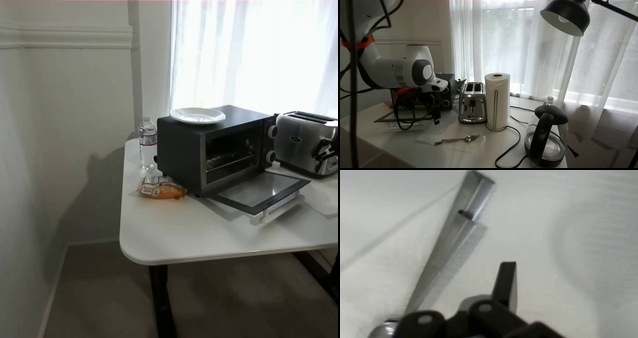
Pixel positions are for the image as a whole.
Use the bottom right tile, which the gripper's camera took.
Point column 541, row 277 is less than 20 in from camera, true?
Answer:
yes
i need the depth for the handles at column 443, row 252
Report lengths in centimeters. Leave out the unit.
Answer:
25.5
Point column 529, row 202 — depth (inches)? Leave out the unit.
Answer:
9.1
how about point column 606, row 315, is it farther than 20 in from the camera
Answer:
no
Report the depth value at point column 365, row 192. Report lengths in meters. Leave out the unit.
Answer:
0.240
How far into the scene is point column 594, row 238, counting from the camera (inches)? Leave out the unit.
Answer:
9.3
